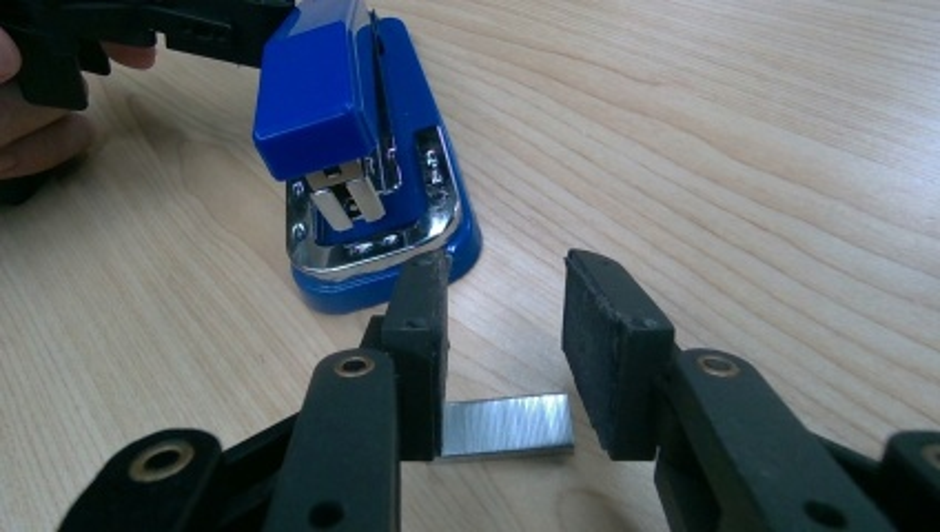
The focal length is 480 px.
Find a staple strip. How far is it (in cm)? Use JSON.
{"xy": [506, 428], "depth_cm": 11.1}
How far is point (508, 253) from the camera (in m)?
0.146
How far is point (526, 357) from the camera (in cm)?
12.7
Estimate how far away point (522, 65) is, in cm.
19.1
